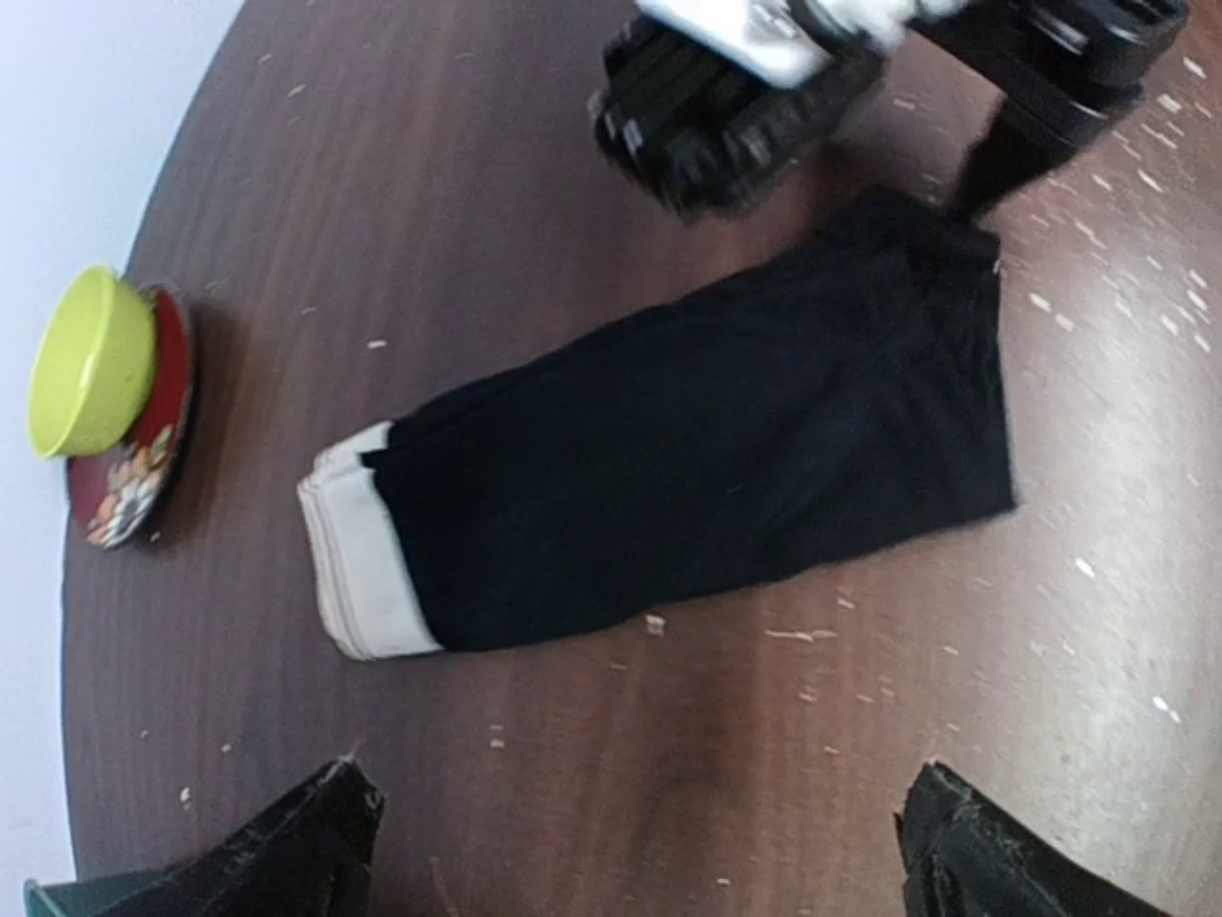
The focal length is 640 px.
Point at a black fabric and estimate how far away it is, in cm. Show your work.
Pixel: (774, 425)
Endpoints: (668, 306), (751, 585)
Apparent span = sqrt((751 - 668)**2 + (585 - 306)**2) = 291 px
True span ~ 9.2 cm
Depth = focal length * true span / apparent span = 640 * 9.2 / 291 = 20.2 cm
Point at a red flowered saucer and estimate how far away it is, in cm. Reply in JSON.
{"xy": [117, 486], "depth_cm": 29.4}
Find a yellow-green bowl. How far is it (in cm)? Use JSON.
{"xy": [96, 367], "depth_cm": 24.1}
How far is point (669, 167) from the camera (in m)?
0.093
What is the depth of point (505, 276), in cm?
23.3
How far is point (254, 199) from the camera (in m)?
0.305
